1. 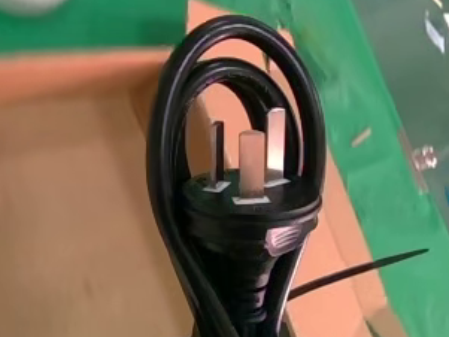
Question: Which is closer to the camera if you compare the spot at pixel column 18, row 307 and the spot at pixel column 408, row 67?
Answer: spot at pixel column 18, row 307

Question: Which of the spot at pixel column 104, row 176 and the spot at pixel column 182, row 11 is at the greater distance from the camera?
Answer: spot at pixel column 182, row 11

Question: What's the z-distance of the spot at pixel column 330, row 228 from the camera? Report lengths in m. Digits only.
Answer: 0.517

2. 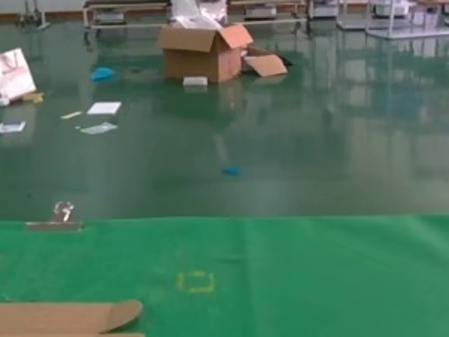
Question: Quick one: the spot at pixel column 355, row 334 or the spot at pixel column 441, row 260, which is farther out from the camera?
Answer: spot at pixel column 441, row 260

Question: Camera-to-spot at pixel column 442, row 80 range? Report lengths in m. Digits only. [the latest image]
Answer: 4.891

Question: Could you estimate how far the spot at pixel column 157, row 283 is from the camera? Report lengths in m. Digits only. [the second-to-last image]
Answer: 0.363

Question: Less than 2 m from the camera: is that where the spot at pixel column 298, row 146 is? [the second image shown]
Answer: no

